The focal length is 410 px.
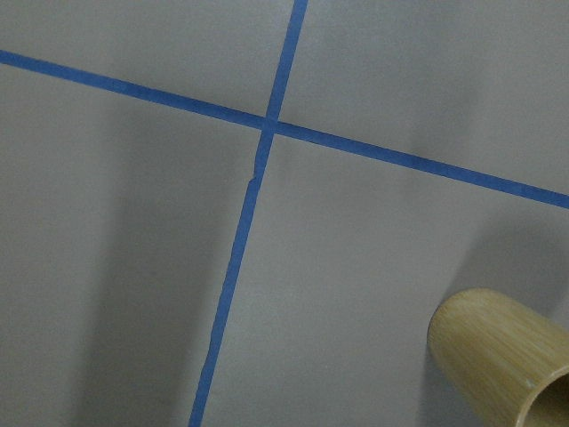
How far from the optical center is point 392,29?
315 millimetres

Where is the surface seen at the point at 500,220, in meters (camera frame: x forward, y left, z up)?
(0.327, -0.171, -0.006)

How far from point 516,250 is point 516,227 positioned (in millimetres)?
19

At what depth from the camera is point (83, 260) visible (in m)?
0.333

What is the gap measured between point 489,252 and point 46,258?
1.173 ft

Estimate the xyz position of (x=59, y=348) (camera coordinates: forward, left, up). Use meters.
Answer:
(0.340, 0.188, -0.113)

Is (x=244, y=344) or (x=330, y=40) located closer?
(x=330, y=40)

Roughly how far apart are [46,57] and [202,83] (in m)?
0.123

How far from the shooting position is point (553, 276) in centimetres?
33.0

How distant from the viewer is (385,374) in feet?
1.114

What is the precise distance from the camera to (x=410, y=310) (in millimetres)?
334

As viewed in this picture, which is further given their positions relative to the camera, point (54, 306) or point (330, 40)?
point (54, 306)

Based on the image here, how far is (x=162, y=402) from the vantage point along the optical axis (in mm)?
344

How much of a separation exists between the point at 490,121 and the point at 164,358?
0.323 meters

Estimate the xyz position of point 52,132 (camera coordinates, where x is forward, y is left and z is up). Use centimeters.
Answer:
(32.4, 18.4, 6.3)

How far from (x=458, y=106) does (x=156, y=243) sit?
0.261 m

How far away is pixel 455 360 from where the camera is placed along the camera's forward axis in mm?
279

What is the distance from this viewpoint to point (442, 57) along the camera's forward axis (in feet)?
1.037

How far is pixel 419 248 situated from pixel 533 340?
0.111 m

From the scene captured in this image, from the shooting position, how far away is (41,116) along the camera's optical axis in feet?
1.060
